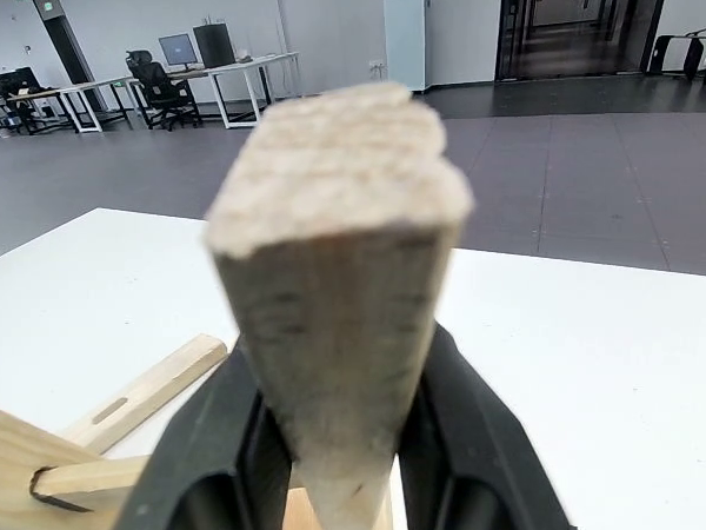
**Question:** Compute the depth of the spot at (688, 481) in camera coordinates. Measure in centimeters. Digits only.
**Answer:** 19.5

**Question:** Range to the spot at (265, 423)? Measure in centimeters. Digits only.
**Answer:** 5.9

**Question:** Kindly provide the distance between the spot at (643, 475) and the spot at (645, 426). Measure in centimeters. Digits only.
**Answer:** 3.5

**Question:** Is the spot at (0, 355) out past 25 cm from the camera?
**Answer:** yes

